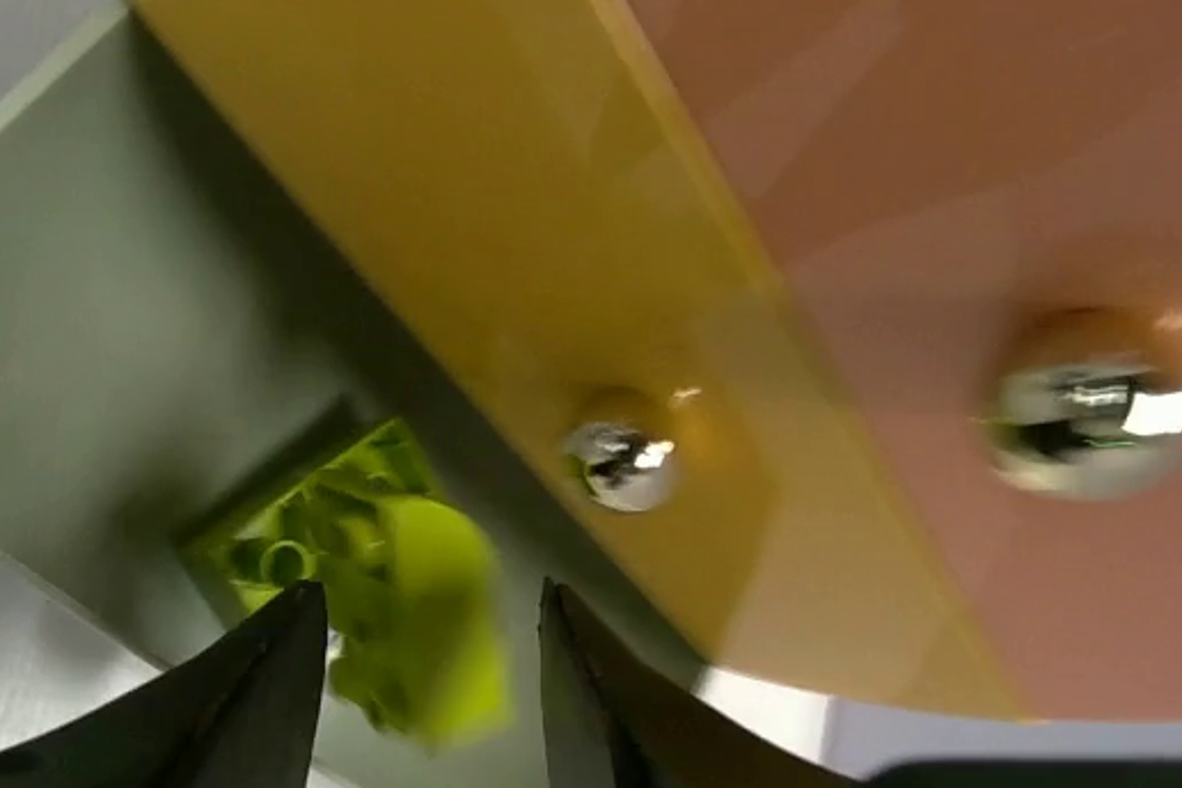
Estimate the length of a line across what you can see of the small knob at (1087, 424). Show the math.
Actual size ≈ 2.3 cm
Edges: (1073, 498), (1111, 312)
Size in the image = √((1111 - 1073)² + (498 - 312)²) = 190 px
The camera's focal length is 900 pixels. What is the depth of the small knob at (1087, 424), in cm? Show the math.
Depth = focal length · actual size / size in the image = 900 · 2.3 / 190 = 10.9 cm
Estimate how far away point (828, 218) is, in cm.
11.9
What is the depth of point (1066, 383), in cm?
10.7
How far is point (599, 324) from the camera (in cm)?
15.6
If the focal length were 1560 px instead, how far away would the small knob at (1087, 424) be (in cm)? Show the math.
Depth = focal length · actual size / size in the image = 1560 · 2.3 / 190 = 18.9 cm
